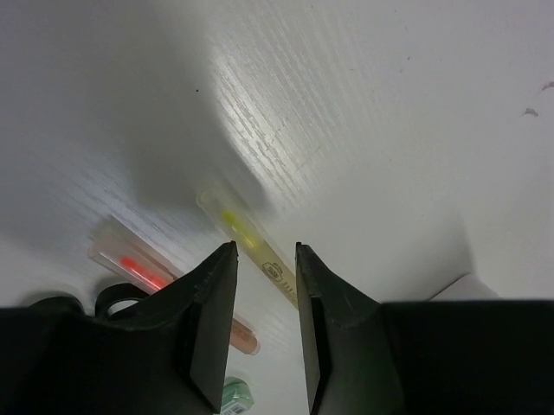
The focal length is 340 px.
**How much left-right adjustment before the fingers are lined up with the yellow highlighter in cm? No need to be exact. Number only. Positive means right.**
-2

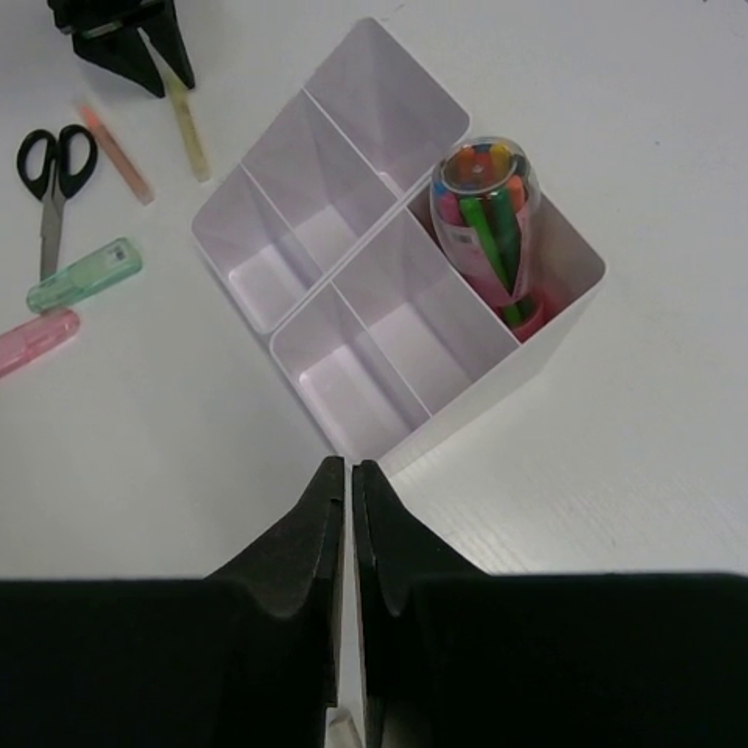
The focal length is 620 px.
**How much left-right adjustment before the fingers are lined up with the white plastic six-compartment organizer tray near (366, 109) in cm? No need to be exact. Number only. Count right as positive.**
1

